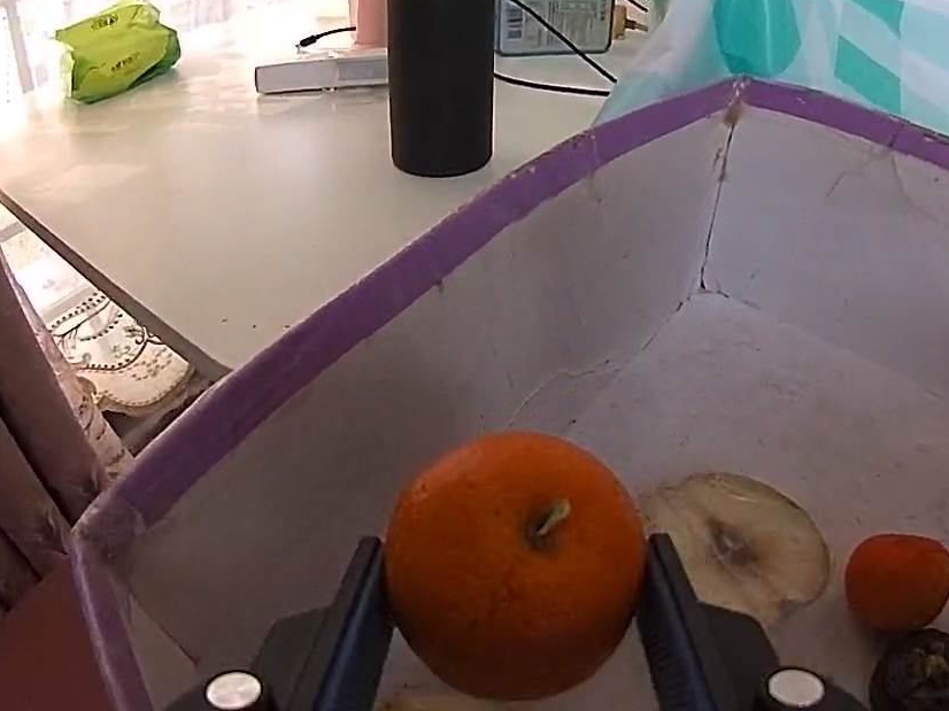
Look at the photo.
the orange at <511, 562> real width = 3.9 cm
